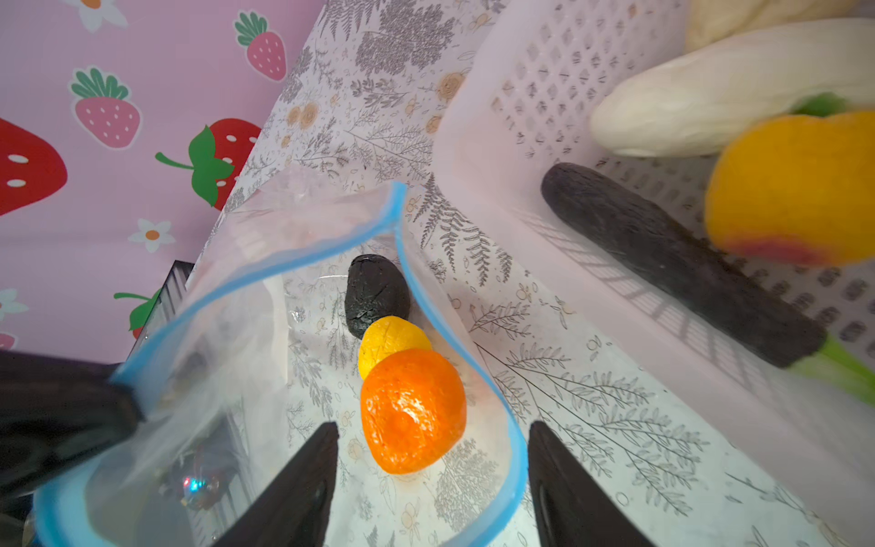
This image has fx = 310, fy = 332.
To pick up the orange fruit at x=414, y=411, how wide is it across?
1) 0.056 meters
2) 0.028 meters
1
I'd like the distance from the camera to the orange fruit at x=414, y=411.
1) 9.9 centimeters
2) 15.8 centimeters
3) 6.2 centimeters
2
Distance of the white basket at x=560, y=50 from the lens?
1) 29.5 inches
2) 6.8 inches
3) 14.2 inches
2
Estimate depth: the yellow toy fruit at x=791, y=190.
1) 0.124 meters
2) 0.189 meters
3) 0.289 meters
1
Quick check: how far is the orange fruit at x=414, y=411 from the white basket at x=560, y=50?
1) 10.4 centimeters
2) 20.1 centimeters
2
